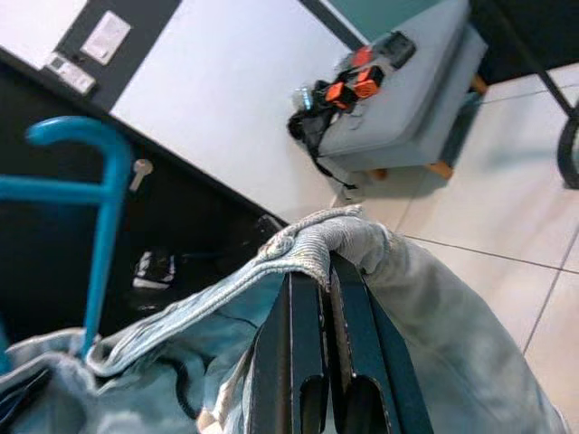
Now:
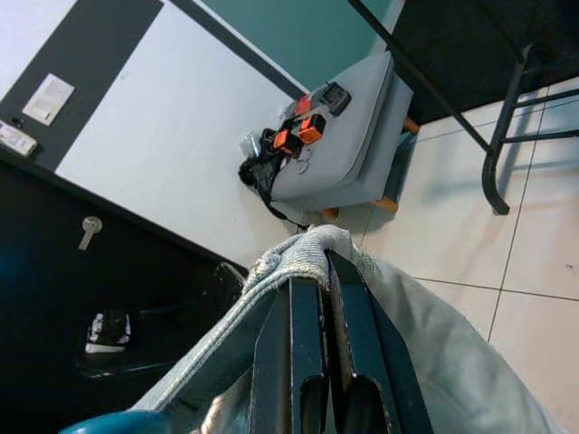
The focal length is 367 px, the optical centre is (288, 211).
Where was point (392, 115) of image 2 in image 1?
[459, 71]
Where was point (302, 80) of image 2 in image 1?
[363, 29]
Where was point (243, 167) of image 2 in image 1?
[292, 120]
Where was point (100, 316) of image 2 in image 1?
[148, 254]
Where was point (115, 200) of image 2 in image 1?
[165, 144]
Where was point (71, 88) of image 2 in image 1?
[128, 27]
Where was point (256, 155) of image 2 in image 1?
[307, 107]
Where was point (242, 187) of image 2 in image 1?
[289, 141]
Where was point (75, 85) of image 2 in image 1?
[132, 24]
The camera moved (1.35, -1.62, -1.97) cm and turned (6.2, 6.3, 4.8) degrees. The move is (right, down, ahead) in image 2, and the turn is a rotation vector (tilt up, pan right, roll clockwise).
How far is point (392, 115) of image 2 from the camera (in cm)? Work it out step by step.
Match in image 1: (459, 71)
Lens distortion: small
Without the rotation = (459, 71) rotated by (-6.2, -6.3, -4.8) degrees = (398, 109)
Parallax in x = 398 − 392 = 6 px, too small to triangulate
Depth ≈ 117.3 cm
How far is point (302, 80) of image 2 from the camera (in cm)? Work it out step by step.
Match in image 1: (363, 29)
Lens distortion: small
Without the rotation = (363, 29) rotated by (-6.2, -6.3, -4.8) degrees = (306, 75)
Parallax in y = 75 − 80 = -5 px, too small to triangulate
Depth ≈ 156.6 cm
